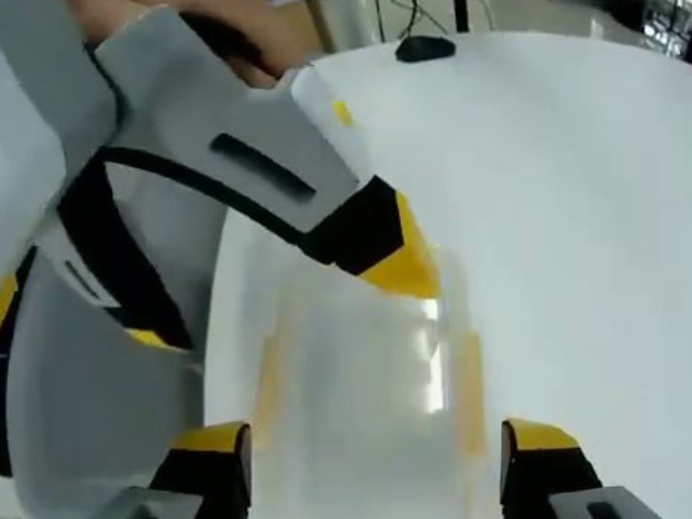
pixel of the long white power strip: Not in the image.
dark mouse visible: Yes.
